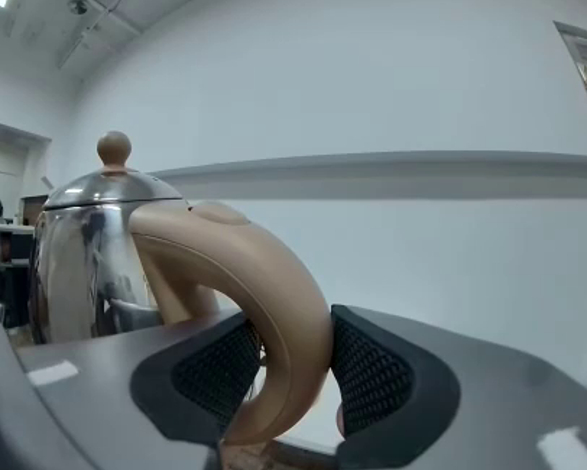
Operator: Tell me the distance from the viewpoint to the spot at [308, 35].
A) 52.4 inches
B) 30.8 inches
Robot: B
Operator: Tell me the distance from the viewpoint to the spot at [324, 198].
A) 16.0 inches
B) 24.4 inches
C) 37.3 inches
Robot: C
Operator: Tell me the distance from the viewpoint to the spot at [181, 60].
A) 42.7 inches
B) 8.9 inches
C) 25.4 inches
D) 15.1 inches
Robot: A
Operator: Tell me the distance from the viewpoint to the spot at [496, 236].
A) 27.4 inches
B) 12.8 inches
Robot: A
Operator: Tell me the distance from the viewpoint to the spot at [476, 185].
A) 87.8 inches
B) 49.8 inches
C) 28.2 inches
D) 16.0 inches
Robot: C
Operator: Tell me the distance from the viewpoint to the spot at [268, 197].
A) 66.1 inches
B) 41.1 inches
Robot: B
